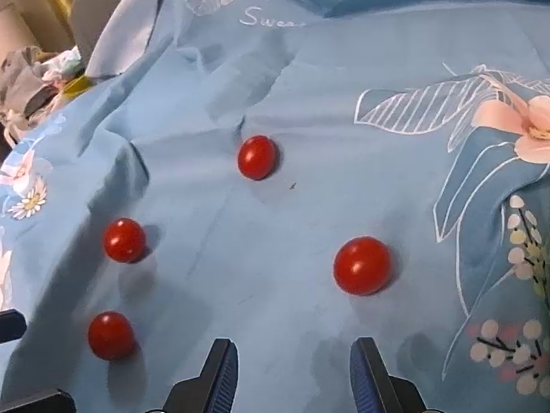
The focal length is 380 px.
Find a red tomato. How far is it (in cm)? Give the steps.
Position in the image: (362, 265)
Edge pixels: (362, 236), (362, 295)
Apparent span = 295 − 236 = 59 px
Physical span ≈ 2.8 cm
Depth = focal length × physical span / apparent span = 380 × 2.8 / 59 = 18.0 cm
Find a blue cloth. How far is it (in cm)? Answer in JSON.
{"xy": [431, 114], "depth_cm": 22.5}
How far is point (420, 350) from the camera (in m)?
0.16
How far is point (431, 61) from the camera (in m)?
0.29
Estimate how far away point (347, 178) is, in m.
0.24
